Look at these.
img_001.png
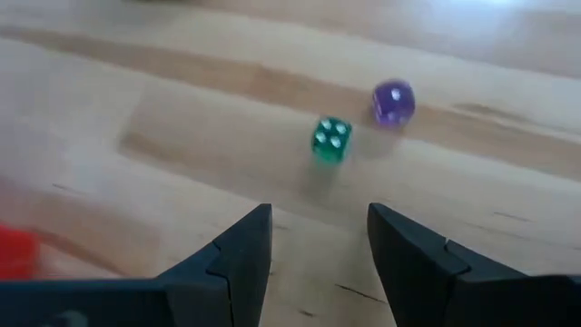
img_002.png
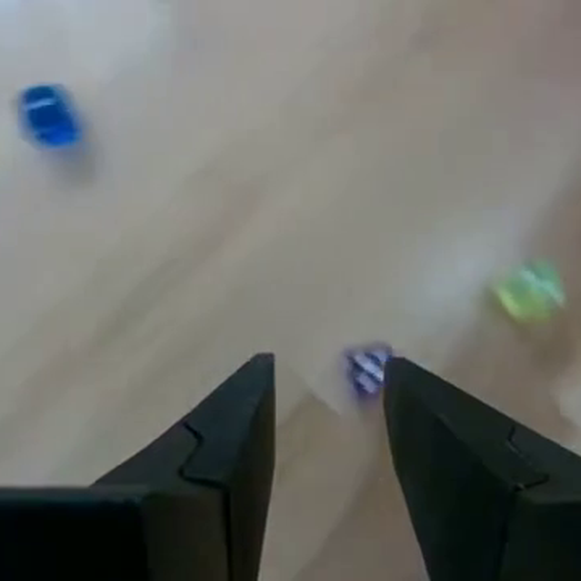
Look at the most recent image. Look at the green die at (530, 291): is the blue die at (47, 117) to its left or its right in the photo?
left
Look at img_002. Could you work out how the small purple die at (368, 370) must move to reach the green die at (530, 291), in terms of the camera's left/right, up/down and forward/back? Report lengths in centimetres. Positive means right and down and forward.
[5.4, -2.5, 0.6]
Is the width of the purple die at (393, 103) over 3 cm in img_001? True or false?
false
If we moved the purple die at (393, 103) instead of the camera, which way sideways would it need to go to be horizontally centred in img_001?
left
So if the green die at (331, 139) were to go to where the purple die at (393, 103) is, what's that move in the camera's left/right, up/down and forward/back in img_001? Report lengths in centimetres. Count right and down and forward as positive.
[2.6, -1.5, 0.3]
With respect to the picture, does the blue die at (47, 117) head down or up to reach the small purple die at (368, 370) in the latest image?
down
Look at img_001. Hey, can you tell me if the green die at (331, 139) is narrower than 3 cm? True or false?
true
